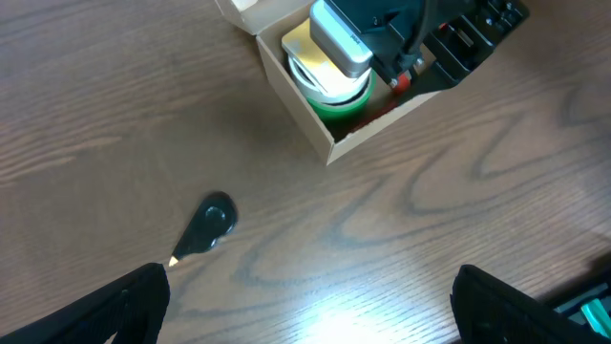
end effector aim correction toward the box at column 270, row 17 (centimeters; positive means right and up) = (-3.7, 7.5)
alignment offset from the gripper axis to the tape roll at column 310, row 91 (centimeters; positive means right and up) = (0.3, 0.9)
gripper advance to level with the tape roll at column 310, row 91 (centimeters) = 24.3
fingertip approach distance the box at column 270, row 17 (centimeters) = 27.7
